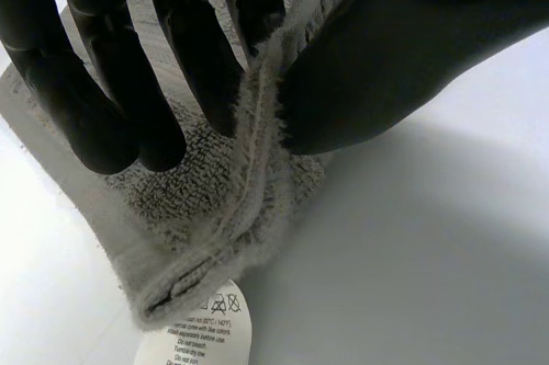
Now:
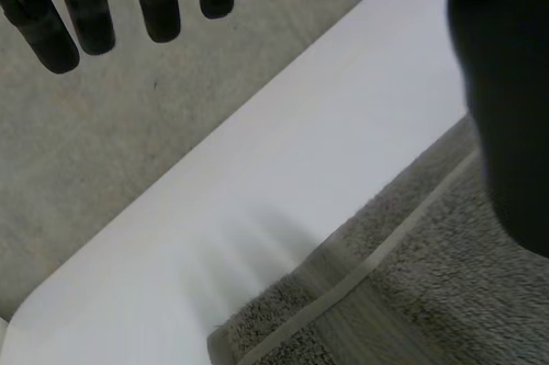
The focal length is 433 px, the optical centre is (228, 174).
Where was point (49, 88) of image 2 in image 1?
out of view
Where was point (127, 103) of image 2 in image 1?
out of view
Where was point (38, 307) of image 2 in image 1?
out of view
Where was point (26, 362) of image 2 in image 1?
out of view
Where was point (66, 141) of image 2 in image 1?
out of view
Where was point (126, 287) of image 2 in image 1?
out of view
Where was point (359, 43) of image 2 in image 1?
out of view
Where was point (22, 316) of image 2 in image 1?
out of view
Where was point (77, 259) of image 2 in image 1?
out of view
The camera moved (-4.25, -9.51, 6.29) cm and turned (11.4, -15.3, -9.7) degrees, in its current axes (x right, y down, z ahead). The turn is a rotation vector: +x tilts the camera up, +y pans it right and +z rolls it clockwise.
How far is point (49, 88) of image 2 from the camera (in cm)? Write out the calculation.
Same point in image 1: out of view, so can't triangulate
Depth by eye ≈ 52.3 cm
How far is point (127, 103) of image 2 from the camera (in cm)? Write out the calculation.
Same point in image 1: out of view, so can't triangulate
Depth by eye ≈ 55.7 cm
